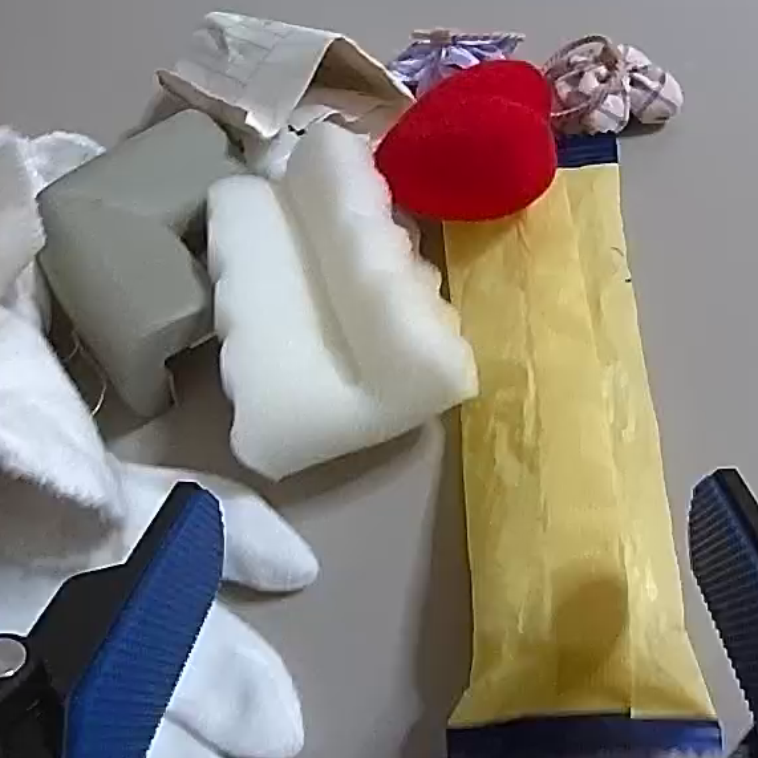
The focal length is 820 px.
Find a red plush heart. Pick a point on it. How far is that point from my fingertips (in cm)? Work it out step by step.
Where the fingertips would meet: at (458, 508), depth ≈ 12.9 cm
Red plush heart: at (473, 142), depth ≈ 19.1 cm
Forward = object depth - fingertip depth = 19.1 - 12.9 = 6.2 cm
Right of the fingertips ≈ 0.4 cm
Down from the fingertips ≈ -7.0 cm
Straight-line distance = sqrt(forward^2 + right^2 + down^2) = sqrt(6.2^2 + 0.4^2 + (-7.0)^2) = 9.4 cm
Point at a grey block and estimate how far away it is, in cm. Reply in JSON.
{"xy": [128, 255], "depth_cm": 18.2}
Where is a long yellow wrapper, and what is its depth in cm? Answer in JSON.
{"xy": [559, 454], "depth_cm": 15.0}
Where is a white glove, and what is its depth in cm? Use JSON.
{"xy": [239, 692], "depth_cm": 14.0}
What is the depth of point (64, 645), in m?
0.07
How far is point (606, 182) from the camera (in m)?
0.20
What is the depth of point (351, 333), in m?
0.17
